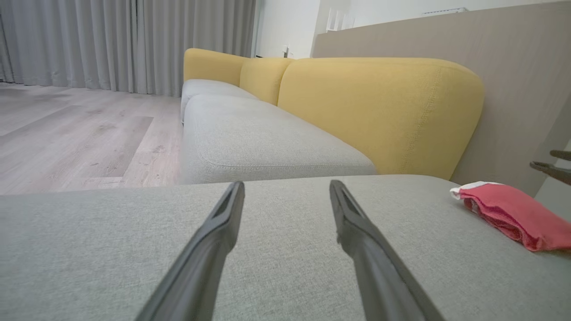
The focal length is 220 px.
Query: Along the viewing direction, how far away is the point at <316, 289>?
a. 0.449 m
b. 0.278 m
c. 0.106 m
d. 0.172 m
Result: d. 0.172 m
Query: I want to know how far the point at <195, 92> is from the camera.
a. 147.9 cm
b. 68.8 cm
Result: a. 147.9 cm
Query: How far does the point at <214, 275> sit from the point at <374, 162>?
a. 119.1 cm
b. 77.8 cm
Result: b. 77.8 cm
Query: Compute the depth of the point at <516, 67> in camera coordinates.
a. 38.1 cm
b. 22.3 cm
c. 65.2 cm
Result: c. 65.2 cm
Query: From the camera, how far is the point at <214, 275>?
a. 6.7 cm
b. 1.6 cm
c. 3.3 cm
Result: a. 6.7 cm
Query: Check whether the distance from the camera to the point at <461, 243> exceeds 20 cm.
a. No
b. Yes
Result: b. Yes
